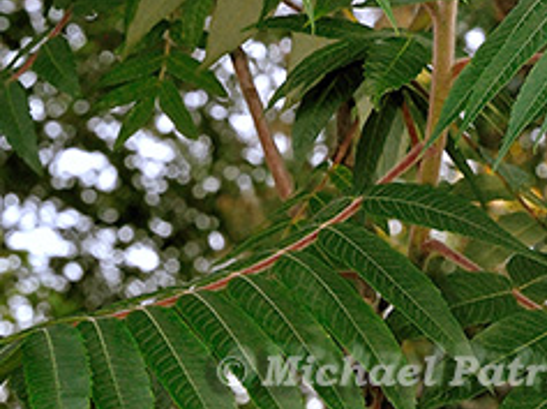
### quick check: the branch at (261,125) or the drooping leaf at (351,326) closer to cam?
A) the drooping leaf
B) the branch
A

### What's the length of the vector from the branch at (261,125) to the drooping leaf at (351,326)?
A) 153 cm
B) 85 cm
C) 278 cm
D) 47 cm
D

